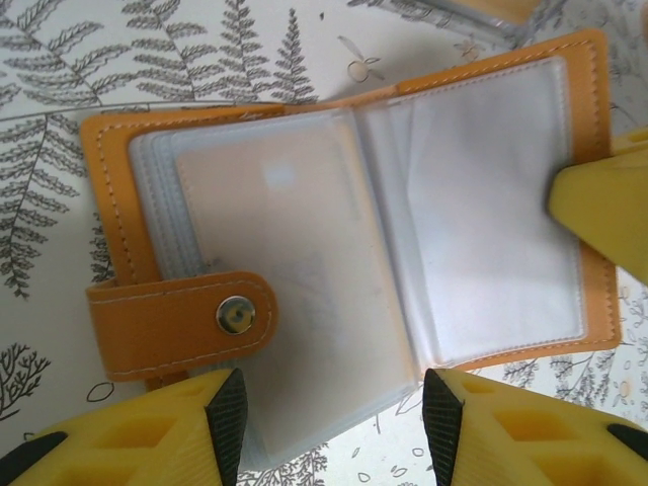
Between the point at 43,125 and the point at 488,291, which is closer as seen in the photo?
the point at 43,125

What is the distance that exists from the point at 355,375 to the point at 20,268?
0.094 m

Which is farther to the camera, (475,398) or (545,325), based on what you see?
(545,325)

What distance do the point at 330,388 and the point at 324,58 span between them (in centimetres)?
11.1

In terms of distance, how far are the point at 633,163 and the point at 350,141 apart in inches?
3.06

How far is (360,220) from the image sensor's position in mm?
125

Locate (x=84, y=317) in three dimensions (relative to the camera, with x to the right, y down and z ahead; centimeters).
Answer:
(-6.2, 1.9, 10.0)

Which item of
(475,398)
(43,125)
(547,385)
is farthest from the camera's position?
(547,385)

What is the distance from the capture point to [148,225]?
3.98 inches

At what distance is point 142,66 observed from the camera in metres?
0.109

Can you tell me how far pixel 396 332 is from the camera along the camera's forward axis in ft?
0.426

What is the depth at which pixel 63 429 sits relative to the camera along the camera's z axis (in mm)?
65

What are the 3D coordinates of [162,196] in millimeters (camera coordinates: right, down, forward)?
(-43, -12, 102)

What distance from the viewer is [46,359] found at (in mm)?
95

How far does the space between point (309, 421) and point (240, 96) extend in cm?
10.1

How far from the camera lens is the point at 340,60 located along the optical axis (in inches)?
5.57

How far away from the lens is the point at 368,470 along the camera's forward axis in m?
0.137
